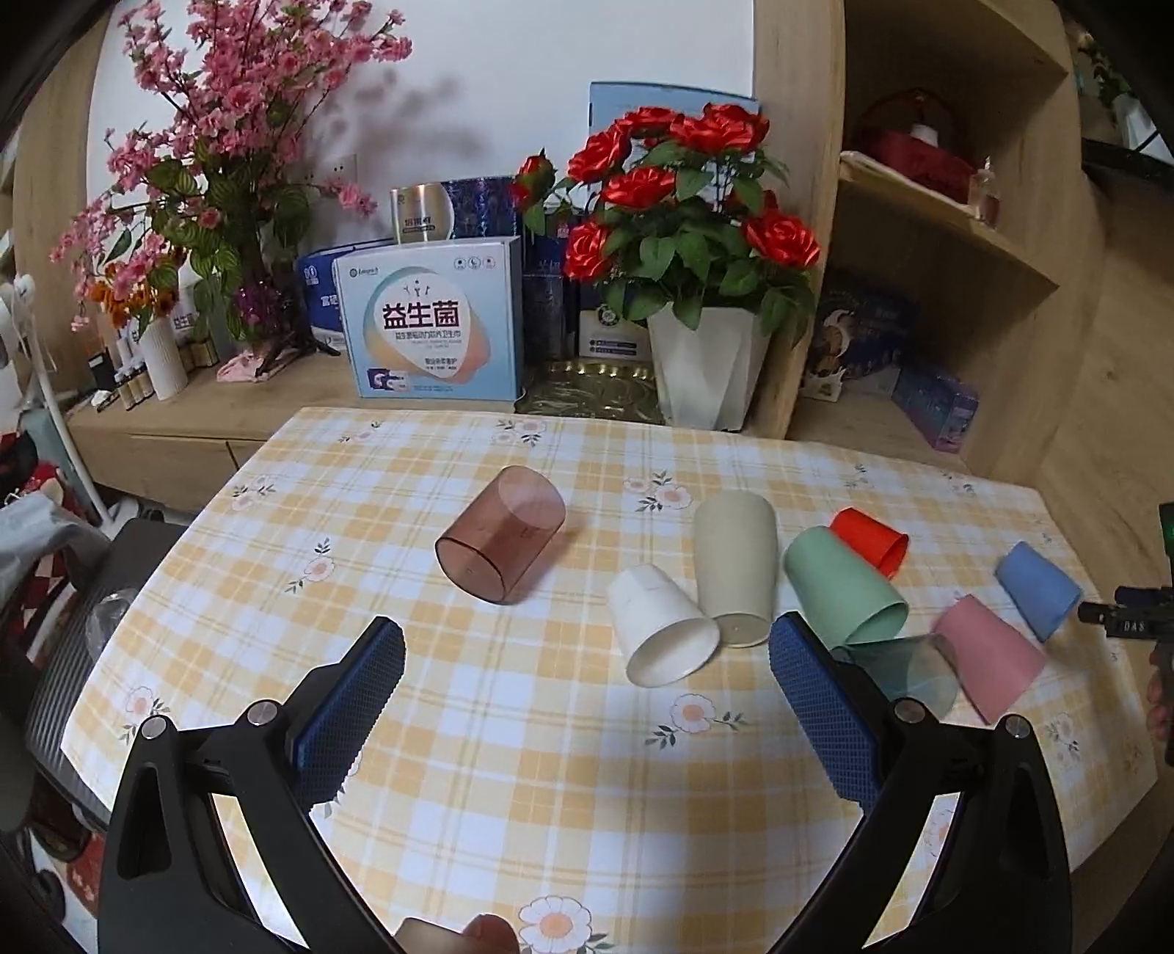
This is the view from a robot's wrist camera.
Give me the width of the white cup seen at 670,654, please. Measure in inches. Best guess: 2.2 in.
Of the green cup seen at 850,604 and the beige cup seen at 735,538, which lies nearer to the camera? the green cup
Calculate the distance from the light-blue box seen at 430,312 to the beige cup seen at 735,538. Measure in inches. Best guess: 20.1 in.
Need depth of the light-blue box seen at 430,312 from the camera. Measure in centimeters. 58.5 cm from the camera.
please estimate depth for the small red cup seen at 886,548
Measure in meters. About 0.314 m from the camera.
